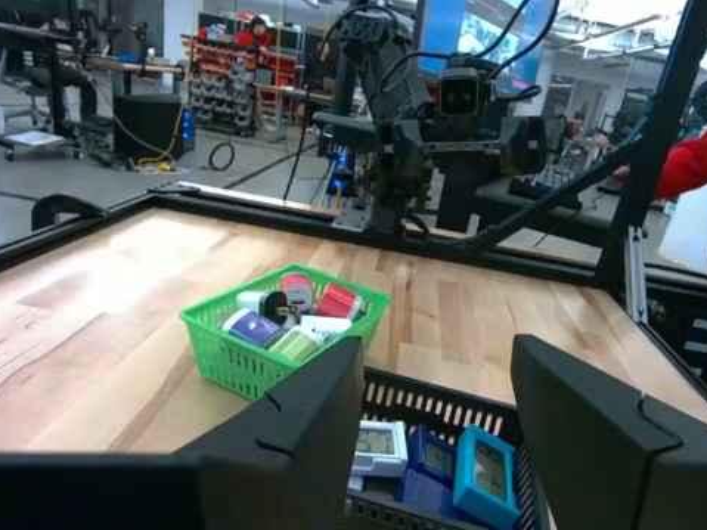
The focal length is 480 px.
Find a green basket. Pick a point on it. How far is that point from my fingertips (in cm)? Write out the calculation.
Where the fingertips would meet: at (442, 352), depth ≈ 11.0 cm
Green basket: at (238, 365), depth ≈ 34.4 cm
Ahead = object depth - fingertip depth = 34.4 - 11.0 = 23.4 cm
Right of the fingertips ≈ -12.5 cm
Down from the fingertips ≈ 5.1 cm
Straight-line distance = √(ahead² + right² + down²) = √(23.4² + (-12.5)² + 5.1²) = 27.0 cm
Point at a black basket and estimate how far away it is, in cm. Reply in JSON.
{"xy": [405, 399], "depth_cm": 33.1}
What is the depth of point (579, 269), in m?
0.778
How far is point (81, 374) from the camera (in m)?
0.354
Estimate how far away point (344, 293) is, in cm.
44.4
